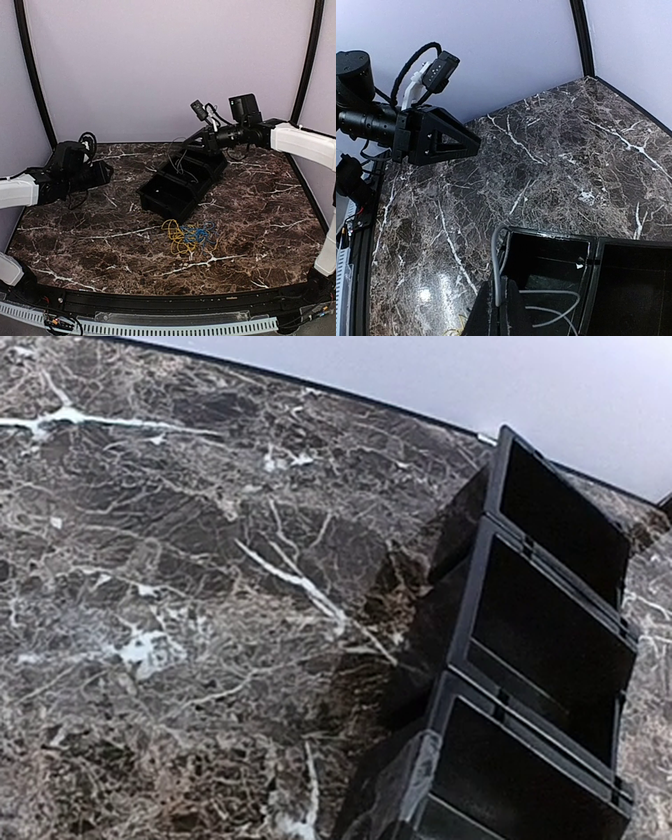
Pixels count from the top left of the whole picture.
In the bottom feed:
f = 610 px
Question: is the spot at pixel column 413, row 799 nearer to camera compared to the spot at pixel column 461, row 816
Answer yes or no.
Answer: yes

Question: What depth would a depth sensor at the camera report for the spot at pixel column 107, row 768?
Answer: 24.6 cm

Question: i need the depth for the tray seen at column 372, row 819
Answer: 23.9 cm

Question: If I drew a straight line from the spot at pixel column 296, row 370 to the tray seen at column 372, row 819, how long would it be?
Answer: 38.8 cm

